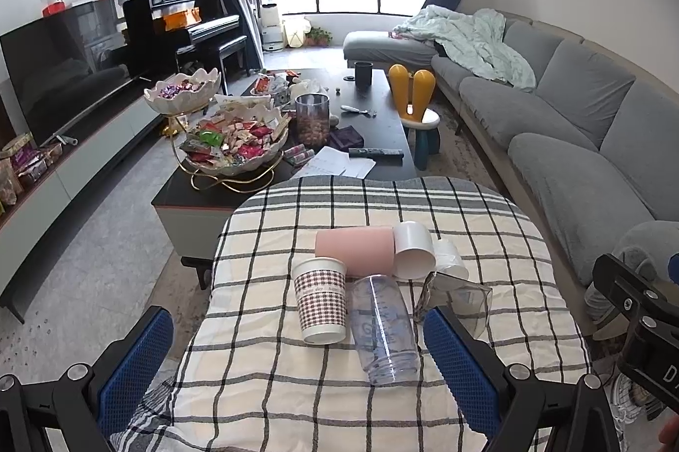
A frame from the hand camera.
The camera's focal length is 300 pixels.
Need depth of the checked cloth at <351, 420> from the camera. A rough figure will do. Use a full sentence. The camera is separated from the checked cloth at <351, 420> by 28 centimeters.
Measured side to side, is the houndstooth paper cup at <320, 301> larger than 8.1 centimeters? no
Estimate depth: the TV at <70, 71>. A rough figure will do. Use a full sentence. The distance from the camera to the TV at <70, 71> is 137 centimeters.
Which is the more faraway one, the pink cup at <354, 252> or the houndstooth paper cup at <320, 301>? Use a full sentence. Of the pair the pink cup at <354, 252> and the houndstooth paper cup at <320, 301>, the one farther out is the pink cup.
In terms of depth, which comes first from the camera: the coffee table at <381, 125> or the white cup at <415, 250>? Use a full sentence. When the coffee table at <381, 125> and the white cup at <415, 250> are compared by distance to the camera, the closer is the white cup.
